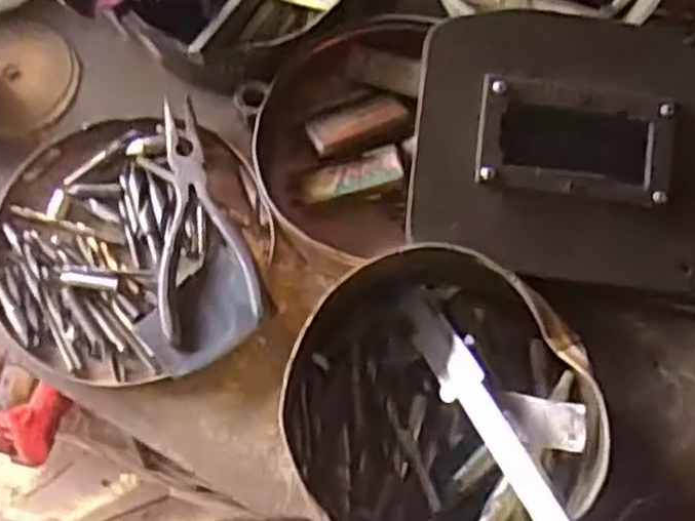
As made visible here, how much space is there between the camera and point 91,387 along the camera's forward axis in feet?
1.80

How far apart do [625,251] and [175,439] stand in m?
0.33

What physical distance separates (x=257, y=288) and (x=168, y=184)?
109 millimetres

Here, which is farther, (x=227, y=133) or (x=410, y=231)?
(x=227, y=133)

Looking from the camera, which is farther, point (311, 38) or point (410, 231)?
point (311, 38)

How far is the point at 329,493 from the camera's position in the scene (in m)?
0.51

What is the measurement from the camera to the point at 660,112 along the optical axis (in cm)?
54.3

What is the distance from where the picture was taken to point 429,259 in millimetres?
556

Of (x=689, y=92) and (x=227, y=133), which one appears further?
(x=227, y=133)

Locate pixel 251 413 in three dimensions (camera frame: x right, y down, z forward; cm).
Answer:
(-6.5, 10.4, 54.7)

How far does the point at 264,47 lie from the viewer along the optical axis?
23.40 inches

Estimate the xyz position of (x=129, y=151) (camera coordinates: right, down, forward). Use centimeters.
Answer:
(-16.1, -8.1, 59.4)

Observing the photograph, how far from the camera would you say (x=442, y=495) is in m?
0.51

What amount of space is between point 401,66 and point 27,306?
0.32 meters

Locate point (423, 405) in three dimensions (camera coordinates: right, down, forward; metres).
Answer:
(0.049, 0.094, 0.524)

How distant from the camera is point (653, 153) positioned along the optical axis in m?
0.54

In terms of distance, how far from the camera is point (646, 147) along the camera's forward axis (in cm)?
54.3

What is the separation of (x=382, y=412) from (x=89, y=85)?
13.06 inches

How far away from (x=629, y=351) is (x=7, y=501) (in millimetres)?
983

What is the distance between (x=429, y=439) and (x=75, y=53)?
395mm

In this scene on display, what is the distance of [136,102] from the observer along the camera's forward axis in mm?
603
